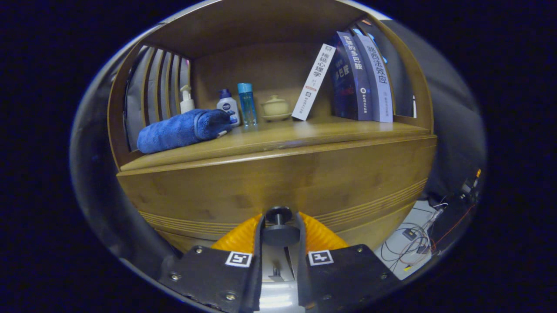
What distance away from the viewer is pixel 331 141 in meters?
0.138

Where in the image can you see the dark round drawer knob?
[279, 226]

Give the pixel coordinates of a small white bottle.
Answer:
[228,108]

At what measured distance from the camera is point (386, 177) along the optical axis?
150 millimetres

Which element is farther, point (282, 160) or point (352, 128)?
point (352, 128)

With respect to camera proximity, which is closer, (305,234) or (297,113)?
(305,234)

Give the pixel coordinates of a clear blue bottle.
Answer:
[246, 103]

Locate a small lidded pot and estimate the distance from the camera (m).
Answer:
(275, 108), 0.337 m

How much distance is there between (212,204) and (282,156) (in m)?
0.101

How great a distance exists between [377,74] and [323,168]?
0.814 feet

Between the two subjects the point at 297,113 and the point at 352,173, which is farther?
the point at 297,113

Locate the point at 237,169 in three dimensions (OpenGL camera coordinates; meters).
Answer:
(-0.042, -0.008, -0.130)

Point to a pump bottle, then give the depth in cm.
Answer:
(186, 99), 31.0 cm

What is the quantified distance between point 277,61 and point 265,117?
0.840ft

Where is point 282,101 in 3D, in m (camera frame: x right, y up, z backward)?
(0.001, 0.177, -0.333)

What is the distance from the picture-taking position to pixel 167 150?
0.589 ft

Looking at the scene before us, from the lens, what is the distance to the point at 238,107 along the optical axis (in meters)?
0.395

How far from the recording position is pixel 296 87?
0.411 metres

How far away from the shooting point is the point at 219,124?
0.224 m

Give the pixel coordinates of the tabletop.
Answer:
(304,132)

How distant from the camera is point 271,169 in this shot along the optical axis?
5.21 inches

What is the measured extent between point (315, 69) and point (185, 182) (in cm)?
33.9

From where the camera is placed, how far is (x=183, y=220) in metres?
0.148
